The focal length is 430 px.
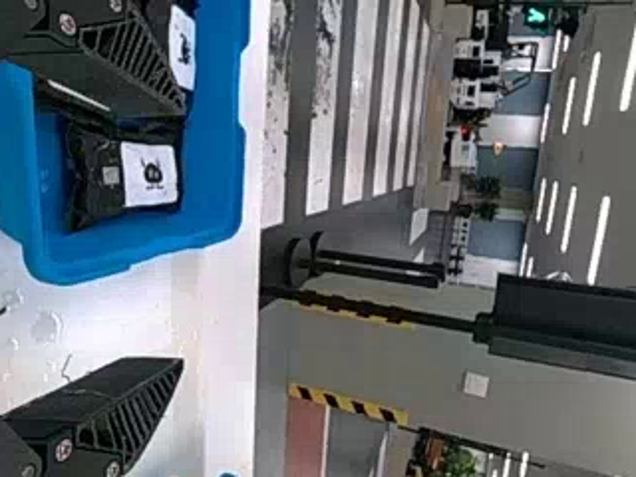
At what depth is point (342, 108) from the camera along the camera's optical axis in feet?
10.189

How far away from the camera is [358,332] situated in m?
2.587

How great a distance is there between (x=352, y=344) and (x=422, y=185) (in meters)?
4.660

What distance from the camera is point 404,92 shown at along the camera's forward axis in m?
4.936

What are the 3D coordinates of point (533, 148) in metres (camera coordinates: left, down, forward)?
(-5.337, -2.243, 10.318)

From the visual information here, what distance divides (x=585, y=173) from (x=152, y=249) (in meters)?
7.864

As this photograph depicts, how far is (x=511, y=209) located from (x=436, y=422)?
30.740 ft

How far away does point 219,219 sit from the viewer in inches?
18.38

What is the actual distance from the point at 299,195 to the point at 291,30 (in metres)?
0.910

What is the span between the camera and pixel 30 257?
271mm

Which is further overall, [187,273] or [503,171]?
[503,171]

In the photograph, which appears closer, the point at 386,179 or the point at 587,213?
the point at 386,179

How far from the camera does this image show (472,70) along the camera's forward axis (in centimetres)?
838.8

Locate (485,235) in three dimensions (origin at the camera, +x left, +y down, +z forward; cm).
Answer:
(-430.1, -7.8, 1077.6)

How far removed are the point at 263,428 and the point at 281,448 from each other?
39.2 centimetres

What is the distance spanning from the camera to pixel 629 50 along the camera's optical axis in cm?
538.7

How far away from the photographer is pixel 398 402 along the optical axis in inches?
99.77

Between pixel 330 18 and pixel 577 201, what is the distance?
19.487 ft

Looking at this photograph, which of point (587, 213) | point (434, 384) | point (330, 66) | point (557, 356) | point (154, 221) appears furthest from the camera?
point (587, 213)

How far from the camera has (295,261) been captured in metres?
2.644

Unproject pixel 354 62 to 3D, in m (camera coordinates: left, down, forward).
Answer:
(-0.280, -1.323, 3.205)

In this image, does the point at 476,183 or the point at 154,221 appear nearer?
the point at 154,221

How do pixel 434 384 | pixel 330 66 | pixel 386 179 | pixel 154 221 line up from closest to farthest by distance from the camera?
pixel 154 221 → pixel 434 384 → pixel 330 66 → pixel 386 179
